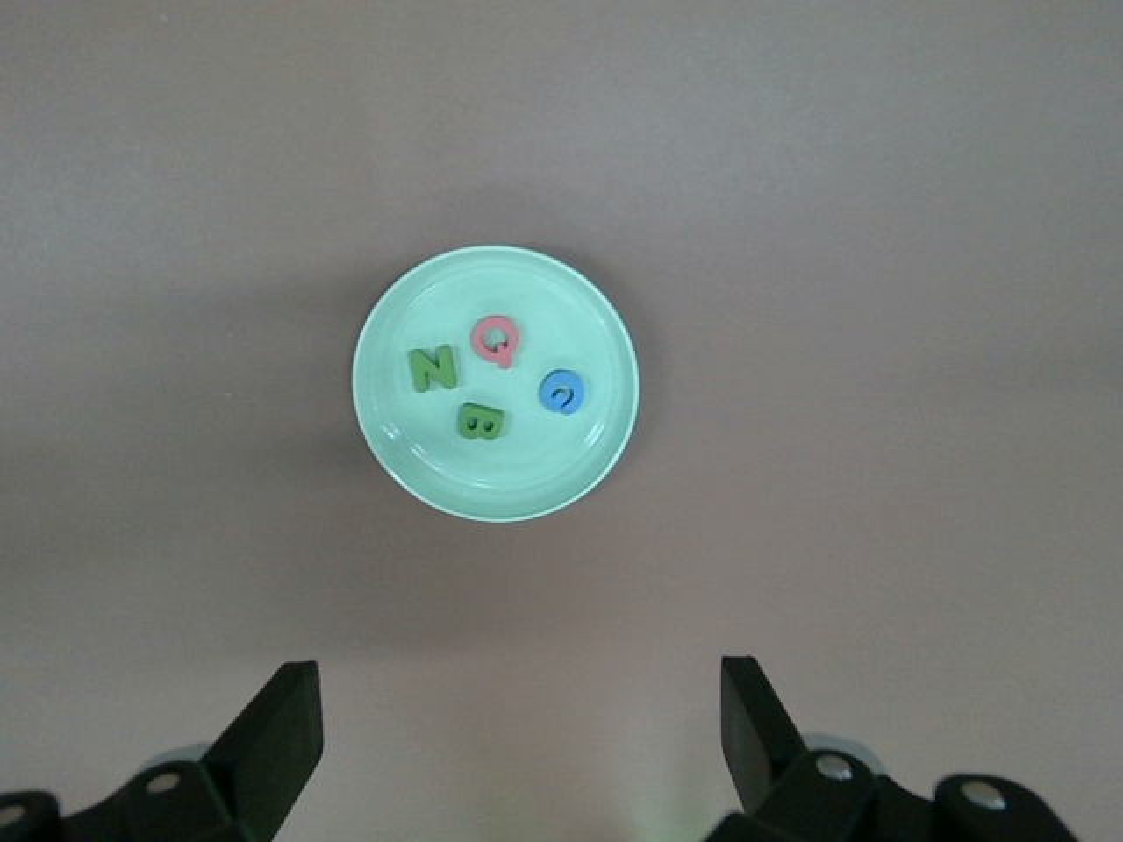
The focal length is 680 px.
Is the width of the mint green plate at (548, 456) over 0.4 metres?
no
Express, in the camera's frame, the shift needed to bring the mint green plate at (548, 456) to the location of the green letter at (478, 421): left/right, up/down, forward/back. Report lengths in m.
0.051 metres to the left; 0.026 metres up; 0.013 metres back
